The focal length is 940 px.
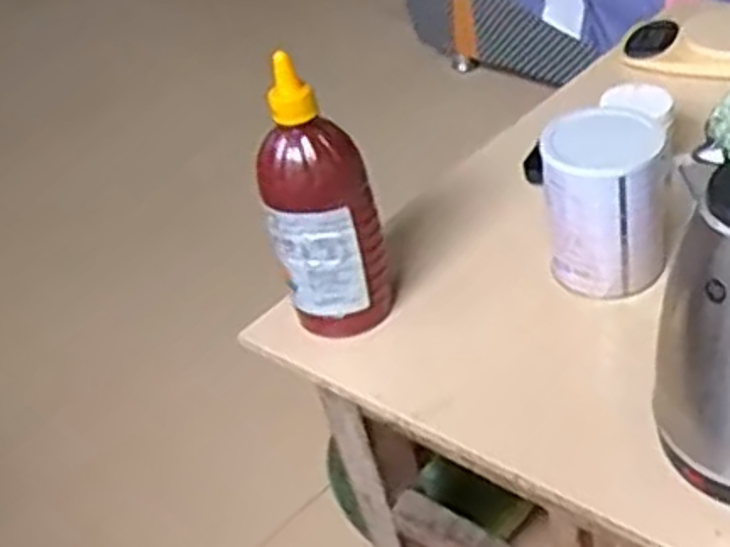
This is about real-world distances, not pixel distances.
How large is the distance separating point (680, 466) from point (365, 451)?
1.133 ft

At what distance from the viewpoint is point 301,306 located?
800 mm

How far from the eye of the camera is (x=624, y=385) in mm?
828

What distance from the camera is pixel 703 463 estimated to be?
60.6 centimetres

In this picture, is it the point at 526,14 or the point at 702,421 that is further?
the point at 526,14

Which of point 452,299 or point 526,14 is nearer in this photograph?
point 452,299

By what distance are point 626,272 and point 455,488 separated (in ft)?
1.519

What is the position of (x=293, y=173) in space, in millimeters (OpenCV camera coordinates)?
(-50, -75, 728)

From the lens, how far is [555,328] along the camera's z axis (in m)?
0.842

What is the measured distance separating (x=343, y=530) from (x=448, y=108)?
1168 millimetres

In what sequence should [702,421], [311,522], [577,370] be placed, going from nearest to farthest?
[702,421] < [577,370] < [311,522]

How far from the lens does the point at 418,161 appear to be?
89.99 inches

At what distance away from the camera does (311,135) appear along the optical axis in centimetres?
71.4

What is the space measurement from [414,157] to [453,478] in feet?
4.211

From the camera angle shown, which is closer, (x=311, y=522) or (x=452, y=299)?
(x=452, y=299)

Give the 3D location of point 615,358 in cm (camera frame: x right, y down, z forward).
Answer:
(22.4, 7.9, 83.1)

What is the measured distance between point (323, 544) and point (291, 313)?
706 millimetres

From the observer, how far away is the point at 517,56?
216.5cm

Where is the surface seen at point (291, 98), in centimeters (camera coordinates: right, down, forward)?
(-5.0, -12.6, 70.3)

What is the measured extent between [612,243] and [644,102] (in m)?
0.206

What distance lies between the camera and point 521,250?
2.755 feet

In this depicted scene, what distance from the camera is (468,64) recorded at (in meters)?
2.259

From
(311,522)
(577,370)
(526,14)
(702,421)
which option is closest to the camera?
(702,421)
